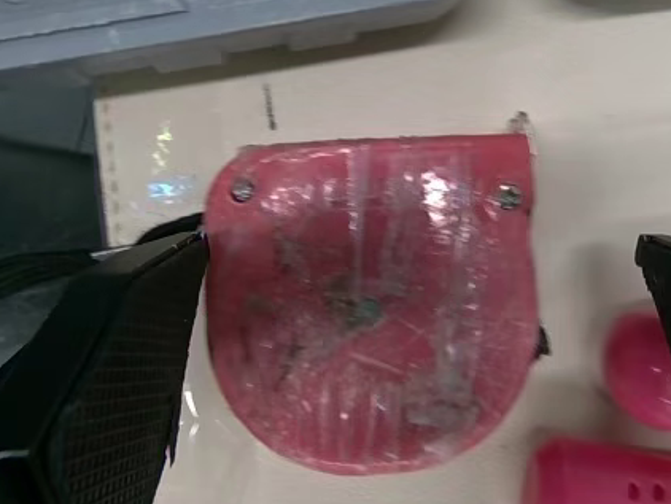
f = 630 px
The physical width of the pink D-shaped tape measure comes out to 5.2 cm.
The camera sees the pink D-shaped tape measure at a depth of 9.8 cm.
